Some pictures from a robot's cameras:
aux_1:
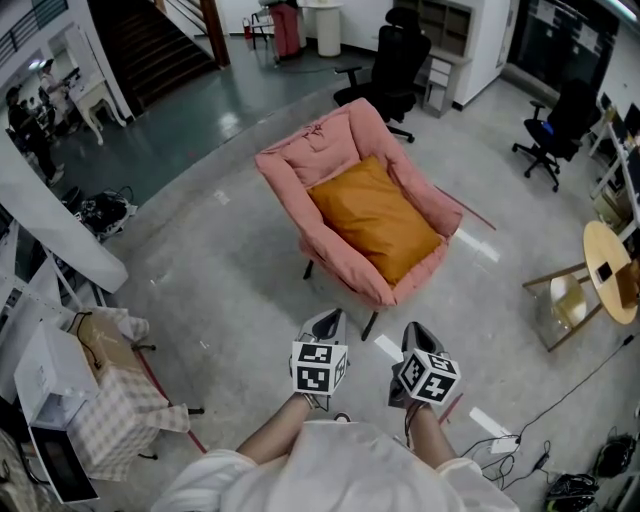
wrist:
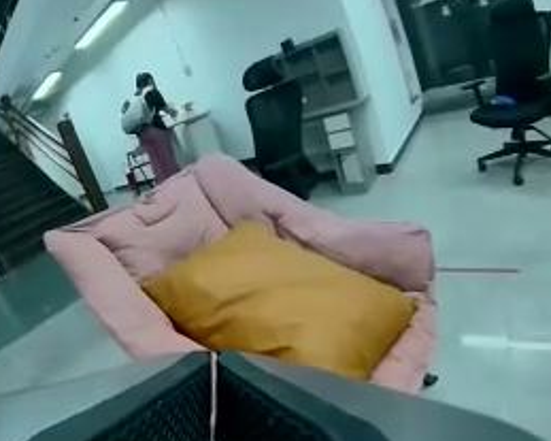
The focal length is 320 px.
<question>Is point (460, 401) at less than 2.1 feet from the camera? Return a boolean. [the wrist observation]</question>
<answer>false</answer>
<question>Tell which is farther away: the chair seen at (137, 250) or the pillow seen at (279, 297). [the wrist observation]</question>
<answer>the chair</answer>
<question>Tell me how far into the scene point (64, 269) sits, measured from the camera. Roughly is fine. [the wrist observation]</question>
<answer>about 2 feet</answer>
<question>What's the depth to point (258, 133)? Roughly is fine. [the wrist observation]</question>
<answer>about 7 feet</answer>
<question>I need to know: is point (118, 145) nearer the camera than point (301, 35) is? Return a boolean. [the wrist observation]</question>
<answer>false</answer>
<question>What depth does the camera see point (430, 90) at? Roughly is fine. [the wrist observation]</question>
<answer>about 15 feet</answer>
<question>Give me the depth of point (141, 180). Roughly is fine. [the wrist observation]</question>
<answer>about 15 feet</answer>
